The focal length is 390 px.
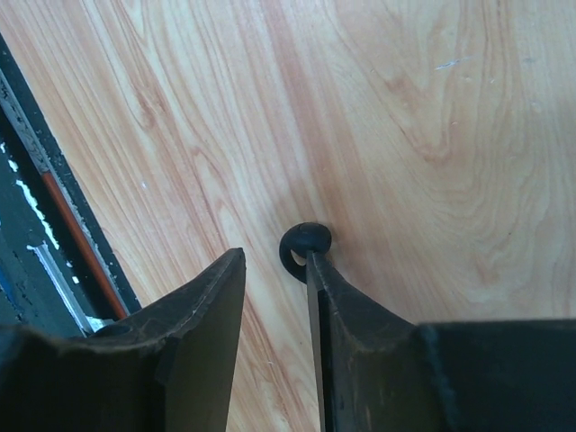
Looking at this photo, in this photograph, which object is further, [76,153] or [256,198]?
[76,153]

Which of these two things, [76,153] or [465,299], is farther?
[76,153]

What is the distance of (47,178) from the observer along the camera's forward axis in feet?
0.69

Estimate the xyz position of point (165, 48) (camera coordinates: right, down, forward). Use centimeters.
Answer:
(-4.9, -6.7, 15.3)

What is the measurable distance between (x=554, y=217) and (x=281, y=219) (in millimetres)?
99

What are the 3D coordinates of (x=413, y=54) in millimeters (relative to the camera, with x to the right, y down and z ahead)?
(41, -53, 124)

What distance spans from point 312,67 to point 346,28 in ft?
0.06

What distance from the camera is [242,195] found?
0.17m

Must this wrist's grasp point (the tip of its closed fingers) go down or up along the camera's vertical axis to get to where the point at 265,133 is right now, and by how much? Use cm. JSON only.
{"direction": "up", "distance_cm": 4.9}

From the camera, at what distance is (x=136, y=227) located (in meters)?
0.19

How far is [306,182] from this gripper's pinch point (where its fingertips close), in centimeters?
3.3

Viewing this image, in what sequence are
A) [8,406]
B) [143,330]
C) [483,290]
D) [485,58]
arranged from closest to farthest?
[8,406] < [143,330] < [485,58] < [483,290]

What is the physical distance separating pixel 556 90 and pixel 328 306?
3.75 inches

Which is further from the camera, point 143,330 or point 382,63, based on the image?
point 382,63

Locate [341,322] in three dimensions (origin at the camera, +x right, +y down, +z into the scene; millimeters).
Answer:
(11, 22, 79)

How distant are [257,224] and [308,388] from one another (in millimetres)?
89

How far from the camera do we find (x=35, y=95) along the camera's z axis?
0.603 ft

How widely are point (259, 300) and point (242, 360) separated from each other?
0.04 m

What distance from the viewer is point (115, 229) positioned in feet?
0.65

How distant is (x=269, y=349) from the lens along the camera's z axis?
0.19 meters

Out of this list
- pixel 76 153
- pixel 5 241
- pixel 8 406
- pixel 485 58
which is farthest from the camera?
pixel 5 241

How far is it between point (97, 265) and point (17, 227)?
53mm

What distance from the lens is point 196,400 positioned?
0.08m

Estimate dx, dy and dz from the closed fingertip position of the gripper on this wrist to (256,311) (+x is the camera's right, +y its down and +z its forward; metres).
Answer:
(-0.011, 0.029, 0.036)

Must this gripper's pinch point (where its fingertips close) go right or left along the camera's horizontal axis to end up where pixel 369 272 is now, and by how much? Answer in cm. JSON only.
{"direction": "right", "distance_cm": 3.8}

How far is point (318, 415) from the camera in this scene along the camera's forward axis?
0.645 ft

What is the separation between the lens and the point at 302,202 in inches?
6.17
